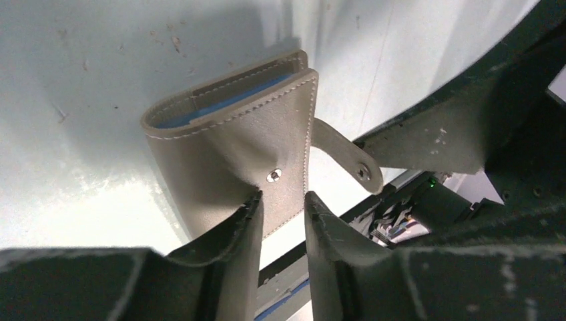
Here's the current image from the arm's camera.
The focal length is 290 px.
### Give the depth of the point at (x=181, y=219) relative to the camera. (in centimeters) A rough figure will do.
about 14 centimetres

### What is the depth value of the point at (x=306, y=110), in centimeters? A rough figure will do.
about 14 centimetres

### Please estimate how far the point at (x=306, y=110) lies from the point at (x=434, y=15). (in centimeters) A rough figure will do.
about 14 centimetres

